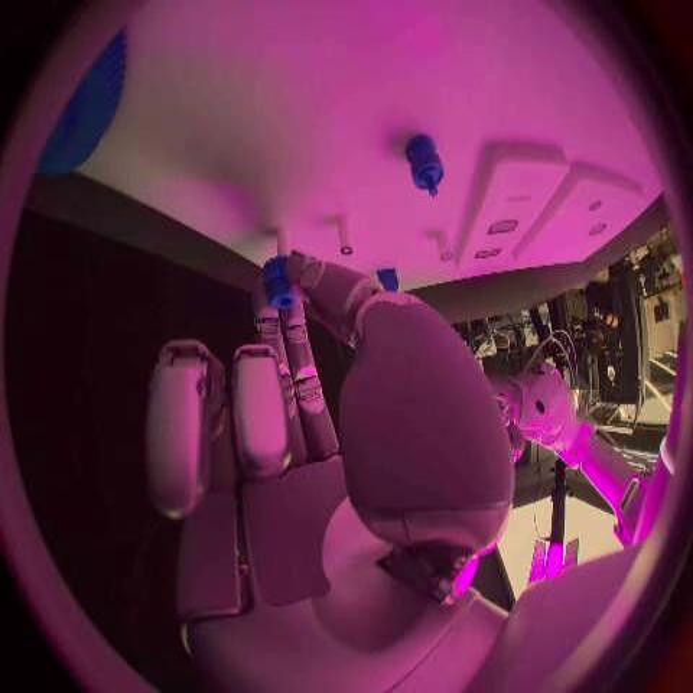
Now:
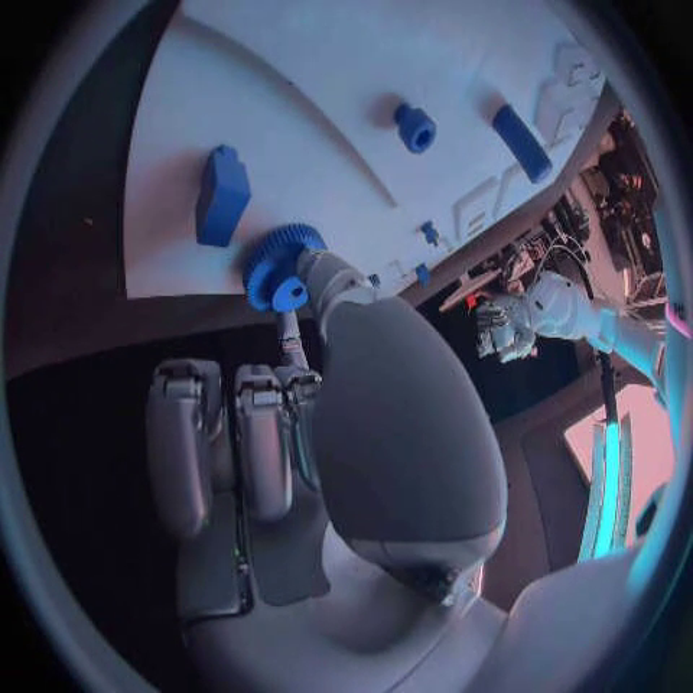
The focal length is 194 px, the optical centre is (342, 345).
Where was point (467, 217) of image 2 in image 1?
[496, 201]
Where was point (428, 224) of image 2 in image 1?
[426, 143]
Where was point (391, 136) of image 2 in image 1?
moved
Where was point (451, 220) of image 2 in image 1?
[466, 192]
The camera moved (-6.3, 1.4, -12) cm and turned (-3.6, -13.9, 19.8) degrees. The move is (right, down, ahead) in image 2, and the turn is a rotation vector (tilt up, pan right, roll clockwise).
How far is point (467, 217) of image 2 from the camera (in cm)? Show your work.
Match in image 1: (496, 201)
Lens distortion: too large to triangulate
Estimated depth ≈ 17.3 cm
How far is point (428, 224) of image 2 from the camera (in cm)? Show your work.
Match in image 1: (426, 143)
Lens distortion: too large to triangulate
Estimated depth ≈ 16.8 cm
